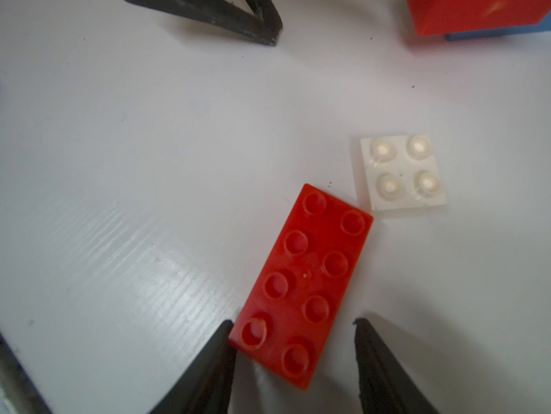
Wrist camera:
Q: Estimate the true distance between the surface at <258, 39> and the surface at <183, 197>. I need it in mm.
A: 101 millimetres.
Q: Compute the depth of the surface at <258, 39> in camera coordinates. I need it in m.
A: 0.143 metres.
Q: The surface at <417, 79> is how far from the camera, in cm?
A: 13.4 centimetres.
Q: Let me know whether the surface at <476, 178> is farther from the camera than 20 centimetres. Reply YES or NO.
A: NO.
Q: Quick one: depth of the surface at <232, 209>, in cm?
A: 11.8 centimetres.
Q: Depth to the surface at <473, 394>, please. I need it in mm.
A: 90 millimetres.
